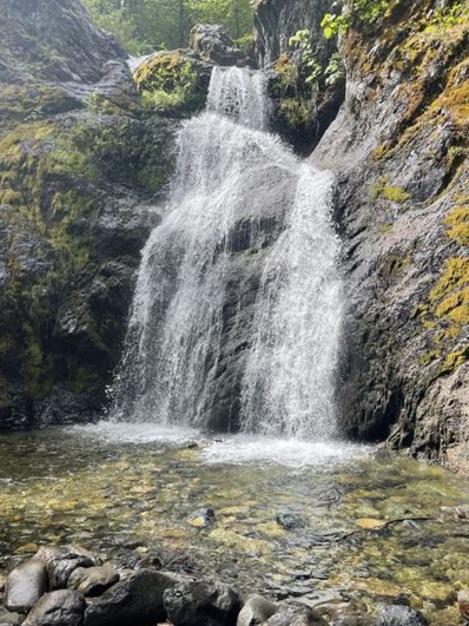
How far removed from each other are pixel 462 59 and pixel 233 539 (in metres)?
9.74

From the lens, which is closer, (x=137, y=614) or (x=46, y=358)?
(x=137, y=614)

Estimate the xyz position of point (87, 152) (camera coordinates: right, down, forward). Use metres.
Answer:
(-4.65, -5.10, 15.93)

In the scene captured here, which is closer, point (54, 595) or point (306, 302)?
point (54, 595)

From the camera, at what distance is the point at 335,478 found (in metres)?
6.47

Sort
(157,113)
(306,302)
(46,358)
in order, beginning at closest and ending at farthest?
(306,302) < (46,358) < (157,113)

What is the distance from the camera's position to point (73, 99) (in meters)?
18.0

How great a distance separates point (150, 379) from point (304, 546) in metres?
8.11

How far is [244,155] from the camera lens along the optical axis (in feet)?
52.9

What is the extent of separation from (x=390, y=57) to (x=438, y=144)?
3.58 meters

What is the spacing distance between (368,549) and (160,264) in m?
10.1

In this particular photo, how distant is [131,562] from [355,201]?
9092mm

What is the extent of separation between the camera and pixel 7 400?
11.3 m

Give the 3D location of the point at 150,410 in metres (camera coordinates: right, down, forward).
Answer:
(-1.95, 2.27, 11.73)

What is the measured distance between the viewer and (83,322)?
1277 cm

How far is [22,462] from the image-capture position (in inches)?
308

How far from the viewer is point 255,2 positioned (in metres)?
20.7

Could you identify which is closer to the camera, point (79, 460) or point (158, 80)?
point (79, 460)

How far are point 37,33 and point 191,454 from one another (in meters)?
20.4

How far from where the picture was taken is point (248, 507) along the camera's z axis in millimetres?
5491

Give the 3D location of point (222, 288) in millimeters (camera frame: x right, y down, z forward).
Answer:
(-292, -596, 11979)

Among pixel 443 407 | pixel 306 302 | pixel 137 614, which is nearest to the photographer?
pixel 137 614

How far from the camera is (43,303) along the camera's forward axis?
12730mm
